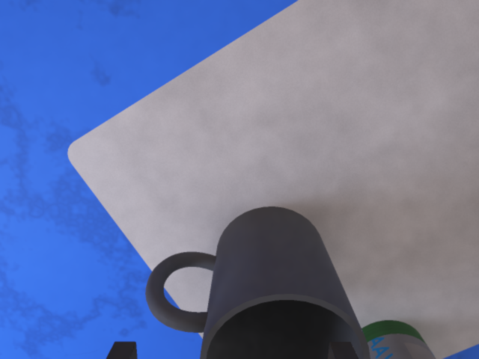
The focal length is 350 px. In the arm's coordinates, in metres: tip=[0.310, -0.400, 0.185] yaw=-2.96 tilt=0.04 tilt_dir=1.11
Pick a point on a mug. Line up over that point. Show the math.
Mug: pixel (259, 274)
Where the gripper would land: (237, 245)
Gap right in the image ≈ 0.012 m
Gap up in the image ≈ 0.026 m, after correcting for the viewing angle (in raw pixels, the point is below the landing spot)
Image right, in the arm's axes = (cos(yaw), sin(yaw)) = (cos(-2.96), sin(-2.96)) = (-0.984, -0.181)
Image up, in the arm's axes = (-sin(yaw), cos(yaw)) = (0.181, -0.984)
Move = gap right × image right + gap up × image up = 0.012 × (-0.984, -0.181) + 0.026 × (0.181, -0.984) = (-0.007, -0.028) m
New position = tip + move = (0.310, -0.400) + (-0.007, -0.028) = (0.303, -0.428) m
Distance to move = √((-0.007)² + (-0.028)²) = 0.029 m
Already lined up (within 0.02 m)? 0.029 ≥ 0.02, so no
